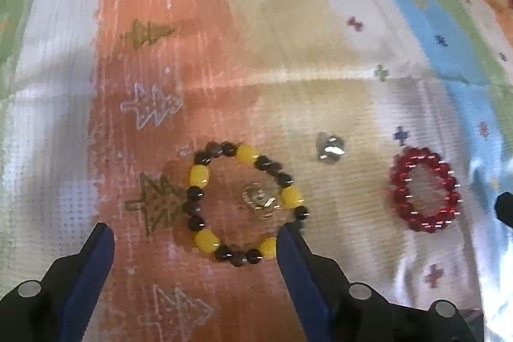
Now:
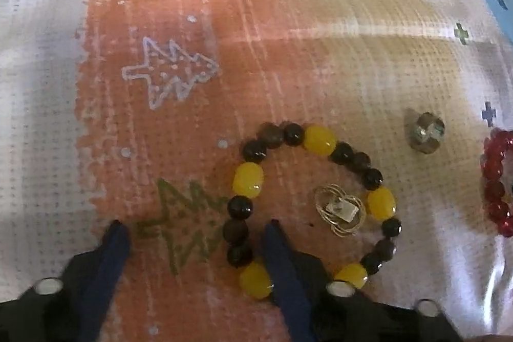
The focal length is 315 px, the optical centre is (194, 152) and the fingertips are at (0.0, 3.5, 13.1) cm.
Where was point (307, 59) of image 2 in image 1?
[244, 100]
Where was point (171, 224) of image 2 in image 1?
[147, 202]
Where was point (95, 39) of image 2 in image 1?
[102, 82]
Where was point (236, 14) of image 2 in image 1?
[197, 68]
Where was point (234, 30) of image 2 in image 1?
[195, 79]
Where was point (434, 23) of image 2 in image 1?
[355, 67]
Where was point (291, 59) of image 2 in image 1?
[232, 100]
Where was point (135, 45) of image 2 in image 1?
[129, 88]
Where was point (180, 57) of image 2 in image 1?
[158, 97]
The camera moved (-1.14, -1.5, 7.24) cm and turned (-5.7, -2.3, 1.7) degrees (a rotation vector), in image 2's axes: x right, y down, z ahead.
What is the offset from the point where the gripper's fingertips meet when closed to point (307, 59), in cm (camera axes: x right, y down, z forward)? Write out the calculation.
In image 1: (244, 100)
Lens distortion: too large to triangulate
Depth by eye ≈ 13.9 cm
Right of the camera ≈ 5.4 cm
Down from the camera ≈ -4.4 cm
Offset = (right, down, depth) - fingertips = (5.4, -4.4, 13.9) - (0.0, 3.5, 13.1) = (5.4, -7.9, 0.8) cm
Would closing now pinch that exact spot? no
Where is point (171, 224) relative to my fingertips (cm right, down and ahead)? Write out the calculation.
In image 1: (147, 202)
Lens distortion: small
With the camera's turn undone = (147, 202) rotated by (5.7, 2.3, -1.7) degrees = (161, 171)
Disparity in y = 171 - 224 = -53 px
Pixels from centre = 171 - 152 = 19 px
Depth = (focal length × move down - pixels from centre × move ahead) / disparity = (315 × (-1.5) - 19 × 7.24) / (-53) = (-472.5 - 137.56) / (-53) = -610.06 / (-53) = 11.5 cm
Right of the camera = (x - centre x) × depth / focal length = (171 - 194) × 11.5 / 315 = -0.8 cm
Down from the camera = (y - centre y) × depth / focal length = (224 - 152) × 11.5 / 315 = 2.6 cm
Offset = (right, down, depth) - fingertips = (-0.8, 2.6, 11.5) - (0.0, 3.5, 13.1) = (-0.8, -0.9, -1.6) cm
Would closing now pinch that exact spot? maybe
